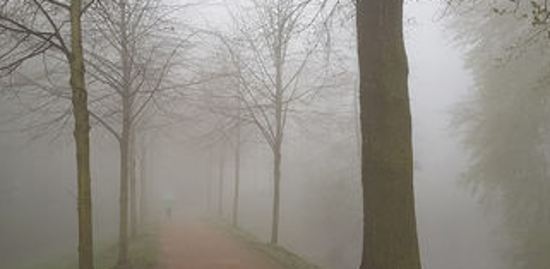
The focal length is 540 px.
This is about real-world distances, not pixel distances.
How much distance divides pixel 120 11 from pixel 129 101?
6.65 ft

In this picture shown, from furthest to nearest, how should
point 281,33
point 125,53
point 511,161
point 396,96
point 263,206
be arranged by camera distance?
1. point 263,206
2. point 511,161
3. point 281,33
4. point 125,53
5. point 396,96

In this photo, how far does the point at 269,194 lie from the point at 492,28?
2648cm

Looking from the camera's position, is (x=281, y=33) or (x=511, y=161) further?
(x=511, y=161)

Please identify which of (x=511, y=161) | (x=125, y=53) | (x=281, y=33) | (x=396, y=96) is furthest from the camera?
(x=511, y=161)

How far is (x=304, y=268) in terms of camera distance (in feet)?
38.2

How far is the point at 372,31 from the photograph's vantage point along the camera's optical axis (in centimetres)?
791

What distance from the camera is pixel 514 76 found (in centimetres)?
1942

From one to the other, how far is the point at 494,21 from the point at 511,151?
4.63 meters

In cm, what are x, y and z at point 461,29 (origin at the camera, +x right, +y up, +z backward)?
(729, 412, -2117)

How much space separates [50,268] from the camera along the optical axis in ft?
57.3

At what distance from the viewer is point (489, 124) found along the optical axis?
20215 millimetres

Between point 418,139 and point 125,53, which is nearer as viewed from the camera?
point 125,53

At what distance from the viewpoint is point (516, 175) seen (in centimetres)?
1918

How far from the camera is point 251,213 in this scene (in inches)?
1485

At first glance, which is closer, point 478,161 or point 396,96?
point 396,96

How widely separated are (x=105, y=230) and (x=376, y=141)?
25.3 meters

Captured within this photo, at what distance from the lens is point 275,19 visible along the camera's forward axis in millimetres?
15843

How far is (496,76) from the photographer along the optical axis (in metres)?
20.1

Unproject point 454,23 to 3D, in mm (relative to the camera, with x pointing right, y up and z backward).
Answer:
(7188, 4493, -21639)

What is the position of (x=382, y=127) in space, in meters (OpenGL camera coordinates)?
(1.54, 0.11, -7.83)

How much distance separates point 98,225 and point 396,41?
92.2ft

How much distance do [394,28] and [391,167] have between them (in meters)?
2.02
